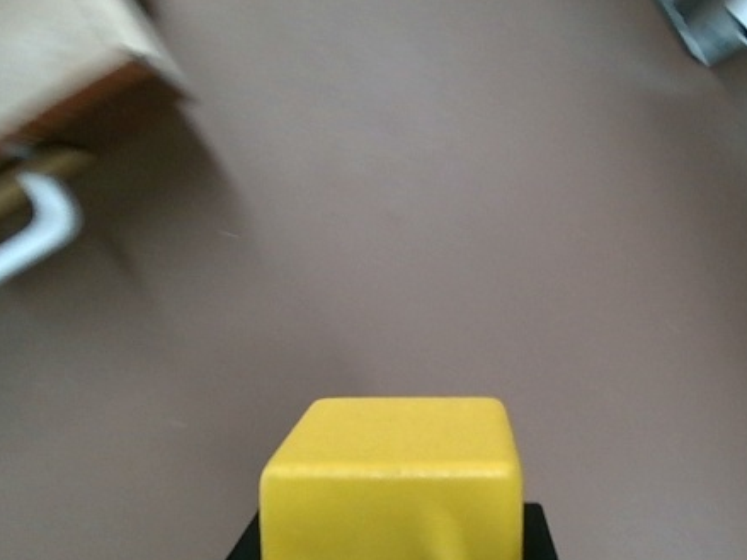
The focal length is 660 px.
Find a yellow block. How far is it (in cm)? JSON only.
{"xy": [390, 496], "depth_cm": 12.9}
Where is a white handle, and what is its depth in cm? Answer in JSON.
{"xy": [55, 227], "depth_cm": 32.3}
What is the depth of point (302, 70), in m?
0.48
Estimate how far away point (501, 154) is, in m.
0.50
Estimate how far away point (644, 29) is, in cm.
50.6
